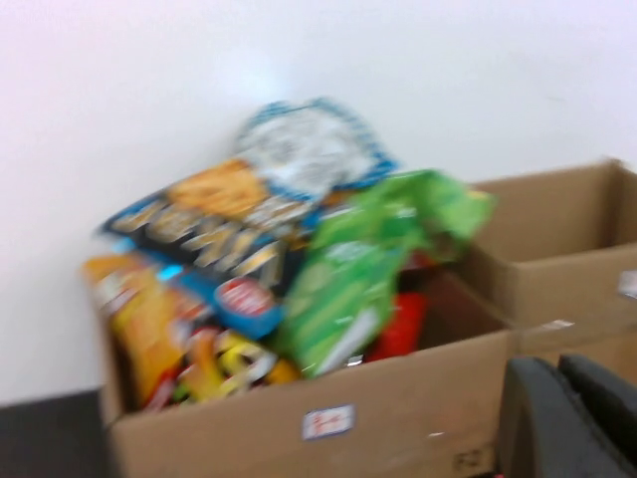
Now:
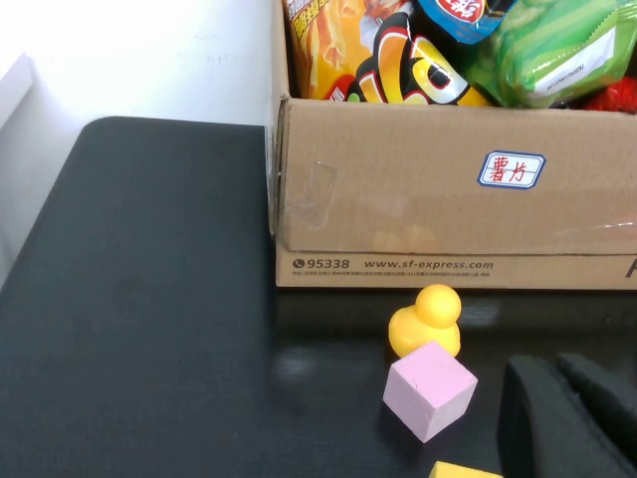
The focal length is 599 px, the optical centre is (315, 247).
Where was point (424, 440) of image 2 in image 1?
out of view
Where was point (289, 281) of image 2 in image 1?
out of view
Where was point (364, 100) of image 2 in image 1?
[191, 387]
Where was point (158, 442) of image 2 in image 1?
out of view
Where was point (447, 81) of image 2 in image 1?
[256, 359]
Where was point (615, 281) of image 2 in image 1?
[447, 476]
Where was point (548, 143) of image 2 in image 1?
[351, 394]
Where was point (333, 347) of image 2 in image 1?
out of view
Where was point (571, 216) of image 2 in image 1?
[390, 440]
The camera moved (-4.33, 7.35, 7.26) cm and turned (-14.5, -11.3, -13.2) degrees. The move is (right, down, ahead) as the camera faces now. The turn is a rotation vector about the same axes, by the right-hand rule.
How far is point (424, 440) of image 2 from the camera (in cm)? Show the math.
Match in image 1: out of view, so can't triangulate
Depth ~ 35.5 cm
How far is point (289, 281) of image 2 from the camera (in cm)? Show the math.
Match in image 1: out of view, so can't triangulate
Depth ~ 43.9 cm
